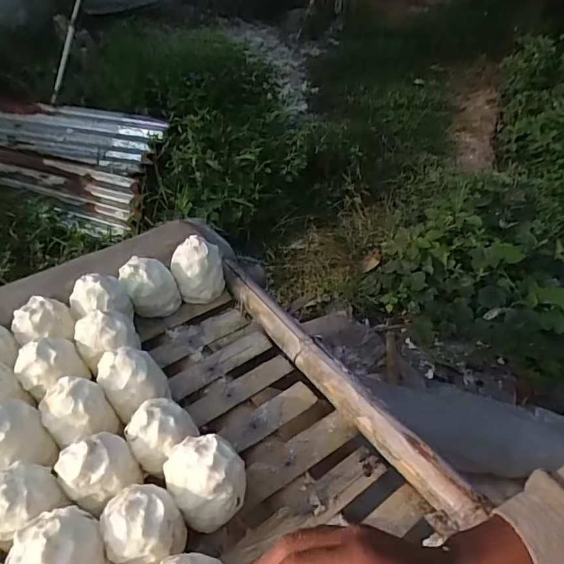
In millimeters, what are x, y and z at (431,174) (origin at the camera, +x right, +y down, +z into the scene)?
(852, -612, 2720)

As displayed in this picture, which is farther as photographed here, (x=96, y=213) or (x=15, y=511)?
(x=96, y=213)

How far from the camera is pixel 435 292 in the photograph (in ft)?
5.82

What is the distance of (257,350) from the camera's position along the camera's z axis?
2.560 feet

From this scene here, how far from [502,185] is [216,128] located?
149.0cm

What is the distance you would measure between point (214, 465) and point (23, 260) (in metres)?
1.72

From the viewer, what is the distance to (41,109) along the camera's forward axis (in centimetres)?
254.3

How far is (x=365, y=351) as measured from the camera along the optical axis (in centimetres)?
165.8

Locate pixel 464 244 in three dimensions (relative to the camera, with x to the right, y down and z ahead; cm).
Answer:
(68.3, -13.9, 178.7)

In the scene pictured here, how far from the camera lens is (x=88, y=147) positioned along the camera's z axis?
7.669 feet

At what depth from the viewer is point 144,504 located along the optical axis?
481 millimetres

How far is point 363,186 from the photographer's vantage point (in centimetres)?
249.7

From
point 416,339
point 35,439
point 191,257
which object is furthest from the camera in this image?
point 416,339

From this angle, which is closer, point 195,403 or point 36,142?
point 195,403

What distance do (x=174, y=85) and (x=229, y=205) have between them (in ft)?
3.04

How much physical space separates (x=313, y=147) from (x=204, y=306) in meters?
1.80

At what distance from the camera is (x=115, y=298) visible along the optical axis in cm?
72.0

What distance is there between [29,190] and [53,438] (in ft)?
6.57

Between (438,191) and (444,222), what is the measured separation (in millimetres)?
720

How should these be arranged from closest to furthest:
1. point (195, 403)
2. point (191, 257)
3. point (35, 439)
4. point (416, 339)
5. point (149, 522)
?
point (149, 522) → point (35, 439) → point (195, 403) → point (191, 257) → point (416, 339)

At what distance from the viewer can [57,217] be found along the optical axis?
2180 mm

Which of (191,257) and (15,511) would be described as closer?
(15,511)

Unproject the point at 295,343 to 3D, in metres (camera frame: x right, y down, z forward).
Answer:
(0.021, 0.098, 0.758)
